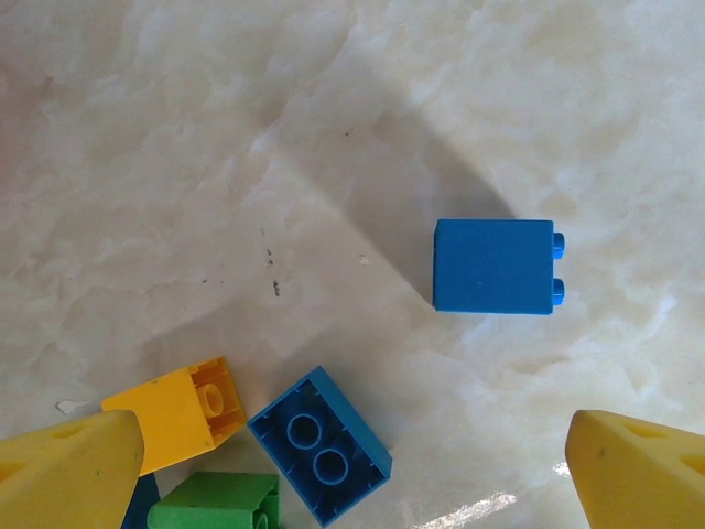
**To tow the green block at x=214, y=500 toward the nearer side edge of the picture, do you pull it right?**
no

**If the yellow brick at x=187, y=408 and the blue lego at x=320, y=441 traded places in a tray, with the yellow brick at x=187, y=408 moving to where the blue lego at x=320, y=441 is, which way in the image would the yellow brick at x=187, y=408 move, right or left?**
right

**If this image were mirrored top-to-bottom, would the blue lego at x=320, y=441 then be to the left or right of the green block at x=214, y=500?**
right

